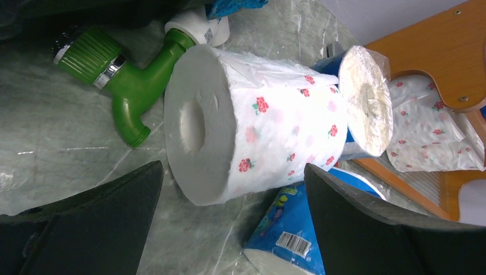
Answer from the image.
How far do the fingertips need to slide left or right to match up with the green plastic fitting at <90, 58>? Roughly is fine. left 9 centimetres
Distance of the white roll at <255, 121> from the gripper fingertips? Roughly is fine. 3 centimetres
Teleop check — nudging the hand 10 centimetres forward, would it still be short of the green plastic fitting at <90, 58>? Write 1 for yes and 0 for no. 0
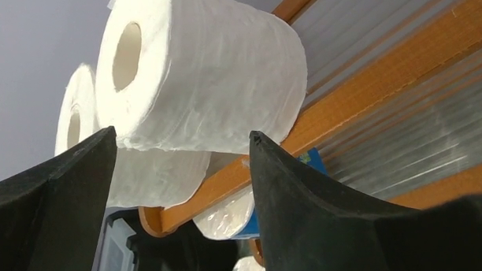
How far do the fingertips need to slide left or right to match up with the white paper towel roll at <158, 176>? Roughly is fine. left 2 centimetres
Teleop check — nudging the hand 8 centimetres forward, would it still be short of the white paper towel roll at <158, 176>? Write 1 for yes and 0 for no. 0
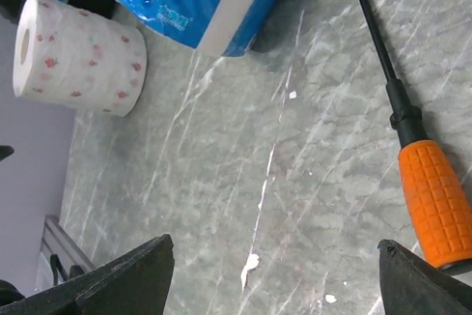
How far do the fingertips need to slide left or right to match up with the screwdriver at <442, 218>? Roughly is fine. right 7 centimetres
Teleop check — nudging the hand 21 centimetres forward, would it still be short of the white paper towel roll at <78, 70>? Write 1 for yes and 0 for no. 1
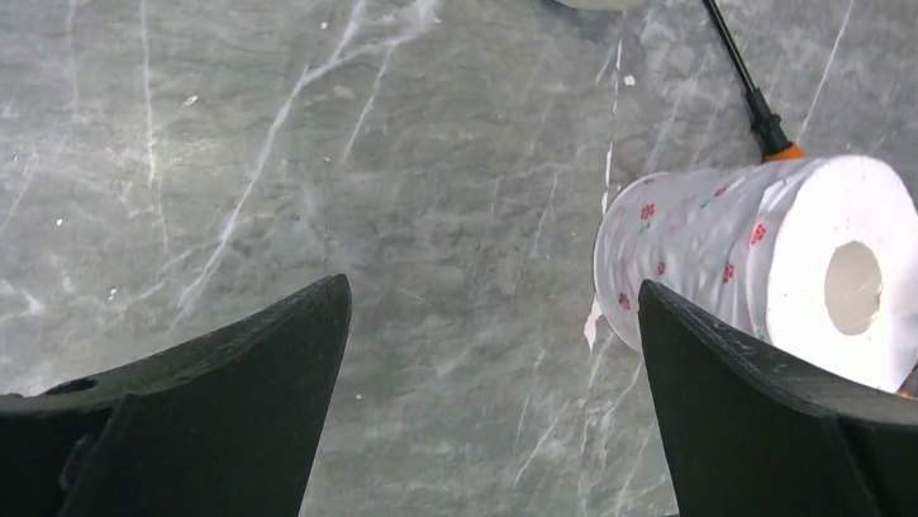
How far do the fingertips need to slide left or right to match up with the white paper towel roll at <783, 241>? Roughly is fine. right 10 centimetres
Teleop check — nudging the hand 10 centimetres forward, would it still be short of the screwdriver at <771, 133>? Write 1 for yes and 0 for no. 1
